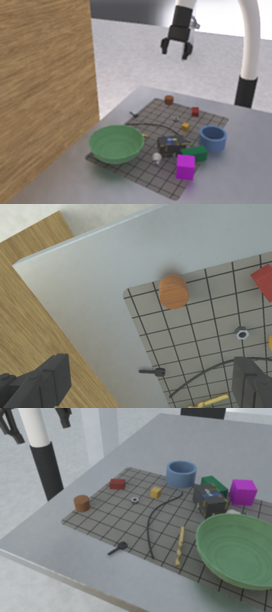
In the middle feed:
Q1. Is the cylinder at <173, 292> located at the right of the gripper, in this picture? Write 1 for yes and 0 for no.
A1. 1

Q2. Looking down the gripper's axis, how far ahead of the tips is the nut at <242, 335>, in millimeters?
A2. About 232mm

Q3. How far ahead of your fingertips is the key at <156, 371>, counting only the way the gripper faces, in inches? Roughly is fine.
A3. About 10in

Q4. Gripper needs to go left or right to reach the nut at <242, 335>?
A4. Right

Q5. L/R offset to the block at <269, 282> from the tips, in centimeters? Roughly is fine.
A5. 15cm to the right

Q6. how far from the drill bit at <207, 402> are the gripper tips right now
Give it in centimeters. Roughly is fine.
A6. About 38cm

